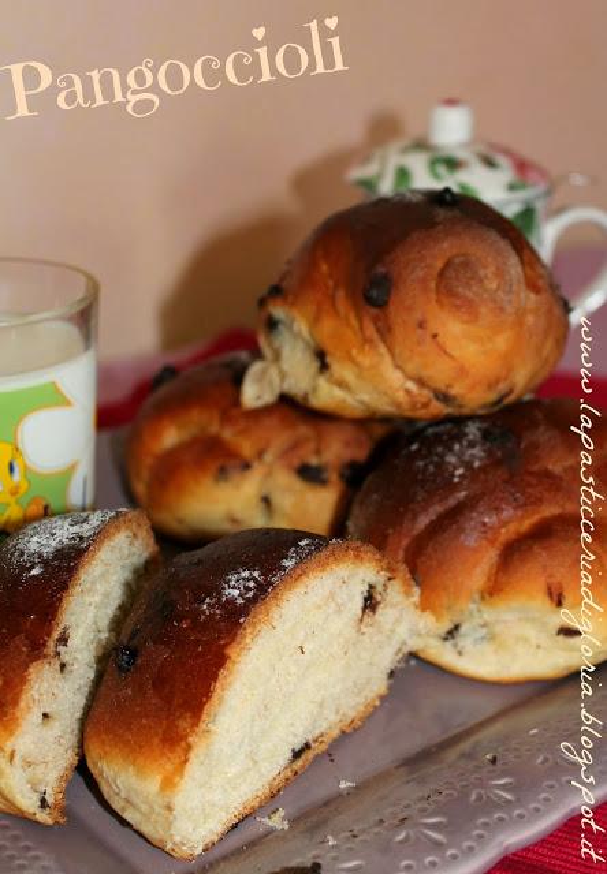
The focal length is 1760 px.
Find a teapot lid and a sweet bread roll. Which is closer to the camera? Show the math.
Teapot lid: pixel (449, 161), depth ≈ 64.7 cm
Sweet bread roll: pixel (241, 676), depth ≈ 44.1 cm
Depths: 44.1 < 64.7
Closer to the camera: sweet bread roll
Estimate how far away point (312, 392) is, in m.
0.531
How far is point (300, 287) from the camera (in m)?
0.531
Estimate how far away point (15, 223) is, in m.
0.736
